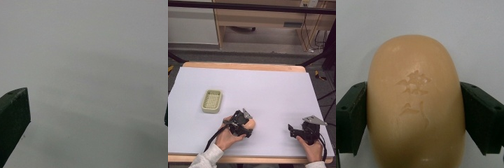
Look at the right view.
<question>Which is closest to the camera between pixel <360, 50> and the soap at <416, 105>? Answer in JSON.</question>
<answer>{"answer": "soap at <416, 105>"}</answer>
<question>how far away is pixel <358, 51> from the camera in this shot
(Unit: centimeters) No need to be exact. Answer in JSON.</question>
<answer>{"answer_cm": 12}</answer>
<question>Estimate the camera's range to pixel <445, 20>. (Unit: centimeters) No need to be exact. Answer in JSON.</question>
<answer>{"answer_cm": 13}</answer>
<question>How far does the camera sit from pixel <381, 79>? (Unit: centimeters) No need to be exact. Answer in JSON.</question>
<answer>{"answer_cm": 7}</answer>
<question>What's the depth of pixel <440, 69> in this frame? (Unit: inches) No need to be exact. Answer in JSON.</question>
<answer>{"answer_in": 3}</answer>
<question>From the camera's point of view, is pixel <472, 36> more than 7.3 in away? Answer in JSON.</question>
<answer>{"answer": false}</answer>
